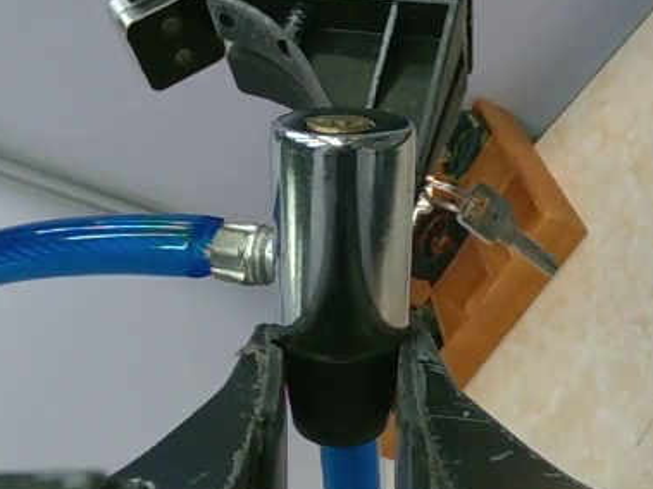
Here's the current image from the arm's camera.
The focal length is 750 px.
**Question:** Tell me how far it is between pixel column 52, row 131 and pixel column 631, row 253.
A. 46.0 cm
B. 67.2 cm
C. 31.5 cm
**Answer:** B

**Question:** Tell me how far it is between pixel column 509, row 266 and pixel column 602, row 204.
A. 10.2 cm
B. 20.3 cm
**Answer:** A

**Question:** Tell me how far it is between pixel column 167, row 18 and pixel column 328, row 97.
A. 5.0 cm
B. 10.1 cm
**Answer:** B

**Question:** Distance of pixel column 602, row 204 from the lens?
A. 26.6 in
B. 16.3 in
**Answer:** A

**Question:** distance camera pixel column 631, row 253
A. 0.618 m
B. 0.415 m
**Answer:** A

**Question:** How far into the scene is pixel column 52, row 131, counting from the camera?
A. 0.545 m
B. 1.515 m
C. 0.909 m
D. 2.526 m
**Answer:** C

